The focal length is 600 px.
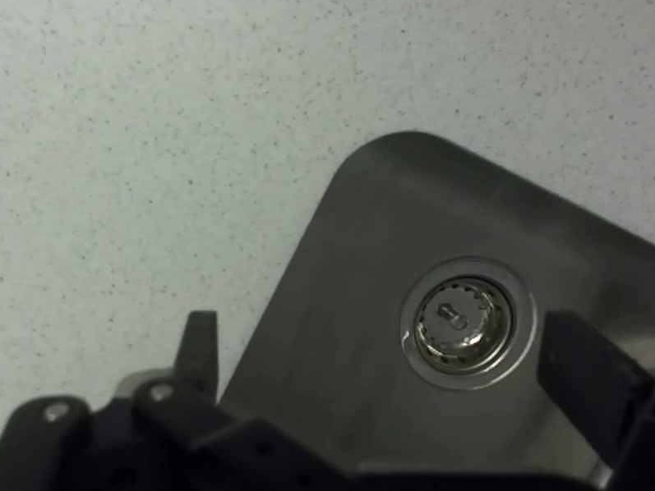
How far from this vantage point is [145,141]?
29.2 cm

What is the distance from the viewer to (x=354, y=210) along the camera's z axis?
32.3cm

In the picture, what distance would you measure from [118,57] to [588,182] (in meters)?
0.249

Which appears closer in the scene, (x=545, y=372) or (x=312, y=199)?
(x=545, y=372)

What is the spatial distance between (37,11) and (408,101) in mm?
184

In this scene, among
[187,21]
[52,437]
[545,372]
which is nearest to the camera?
[52,437]

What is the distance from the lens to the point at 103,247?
0.300 m

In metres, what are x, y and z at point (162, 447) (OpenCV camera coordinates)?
(-0.029, 0.036, 0.104)

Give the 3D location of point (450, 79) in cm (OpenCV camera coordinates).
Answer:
(6.1, -8.3, 31.1)

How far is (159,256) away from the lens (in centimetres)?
30.6

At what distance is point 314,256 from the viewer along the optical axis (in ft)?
1.065

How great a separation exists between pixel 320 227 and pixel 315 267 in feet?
0.073

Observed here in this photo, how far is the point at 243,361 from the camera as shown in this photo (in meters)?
0.331

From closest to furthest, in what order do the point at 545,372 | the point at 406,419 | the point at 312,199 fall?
the point at 545,372 < the point at 312,199 < the point at 406,419

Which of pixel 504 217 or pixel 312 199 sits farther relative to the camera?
pixel 504 217

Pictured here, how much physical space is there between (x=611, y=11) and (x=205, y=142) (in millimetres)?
211

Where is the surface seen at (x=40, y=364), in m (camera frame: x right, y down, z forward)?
(-0.154, 0.064, 0.308)

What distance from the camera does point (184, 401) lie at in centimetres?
11.0

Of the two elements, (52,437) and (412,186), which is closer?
(52,437)

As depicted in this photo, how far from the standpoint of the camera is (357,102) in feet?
1.003

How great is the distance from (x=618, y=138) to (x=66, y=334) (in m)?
0.307

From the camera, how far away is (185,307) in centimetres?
31.4

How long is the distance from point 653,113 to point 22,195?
0.325 meters
